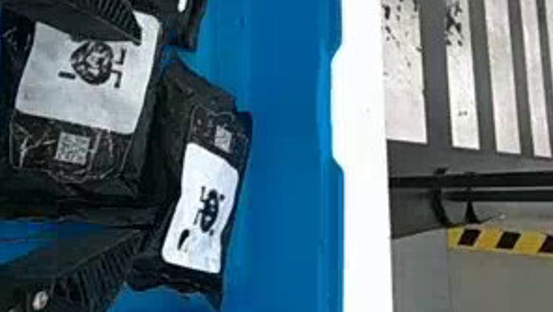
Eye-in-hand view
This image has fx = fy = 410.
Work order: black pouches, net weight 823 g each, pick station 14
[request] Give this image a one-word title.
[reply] Packages
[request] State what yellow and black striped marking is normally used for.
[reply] It is normally used to warn people of a hazard or mark off an area that needs caution.
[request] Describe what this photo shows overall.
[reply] Dark packages with white labels lie in a blue container with a white rim, while dark ridged gripper fingers reach in from the left. To the right, outside the container, are pale stripes on a dark surface, a dark bar and a strip of yellow and black hazard marking.
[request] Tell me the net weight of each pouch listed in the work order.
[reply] Each pouch is listed with a net weight of 823 g.
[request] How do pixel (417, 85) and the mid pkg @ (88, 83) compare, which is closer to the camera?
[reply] the mid pkg @ (88, 83)
